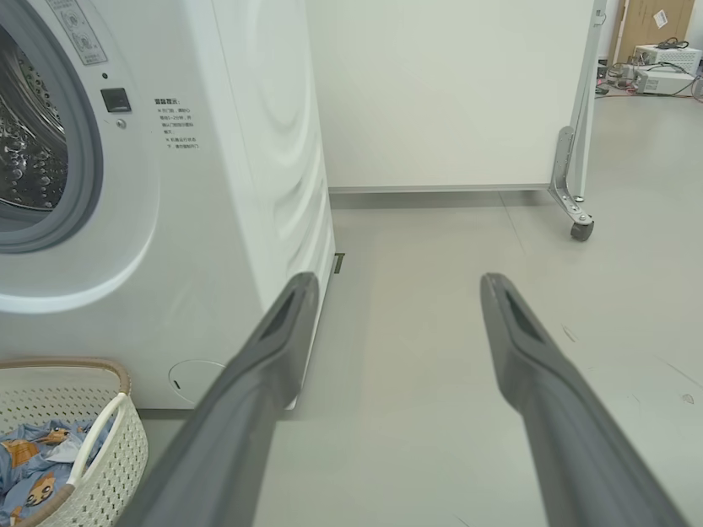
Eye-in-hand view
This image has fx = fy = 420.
From the camera, how far is the point at (58,92)?
389 mm
Work out how far the basket at (24,368) is from the camera's viewpoint.
556 mm
Distance of the clothes at (4,468) from the lens?
503 mm
Need depth of the cardboard box at (657,3) from the camera.
2343 mm
What is the true 3D distance from the cardboard box at (657,3) to the clothes at (4,468)?
3434 mm
whats closer to the camera the point at (552,114) or the machine at (223,156)
the machine at (223,156)
